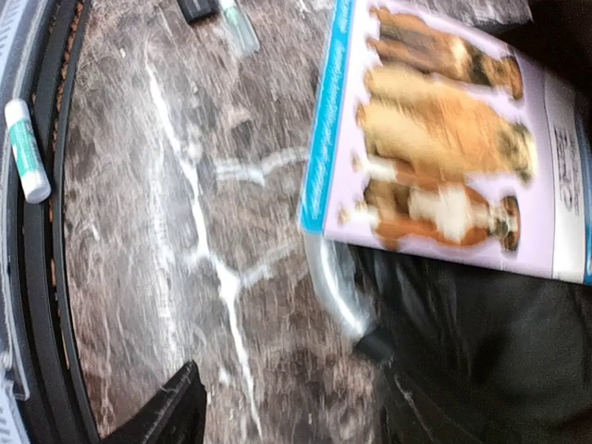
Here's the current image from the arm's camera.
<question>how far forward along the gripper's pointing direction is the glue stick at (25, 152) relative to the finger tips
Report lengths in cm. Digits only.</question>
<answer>10.4</answer>
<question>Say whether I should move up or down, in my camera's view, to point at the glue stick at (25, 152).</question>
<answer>up</answer>
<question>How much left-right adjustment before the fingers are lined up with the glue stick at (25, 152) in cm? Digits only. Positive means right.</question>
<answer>-18.1</answer>
